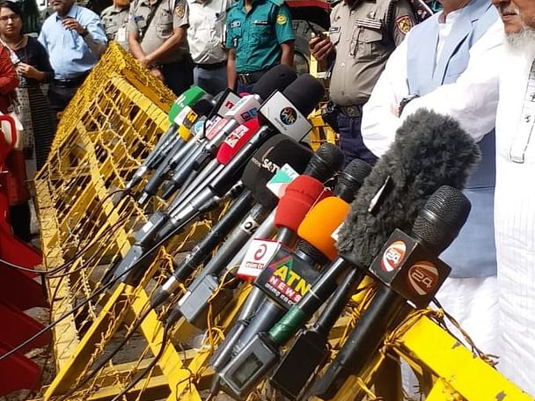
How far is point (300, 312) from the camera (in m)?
1.751
